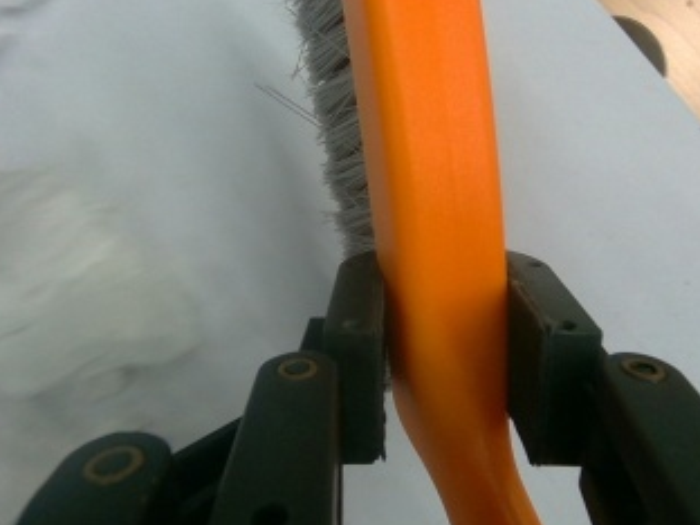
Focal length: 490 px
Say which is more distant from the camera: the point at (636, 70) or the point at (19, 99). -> the point at (636, 70)
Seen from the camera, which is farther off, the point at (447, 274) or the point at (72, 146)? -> the point at (72, 146)
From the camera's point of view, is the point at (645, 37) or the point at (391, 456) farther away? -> the point at (645, 37)
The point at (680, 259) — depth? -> 8.3 in
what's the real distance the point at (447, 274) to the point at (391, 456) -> 4.4 in
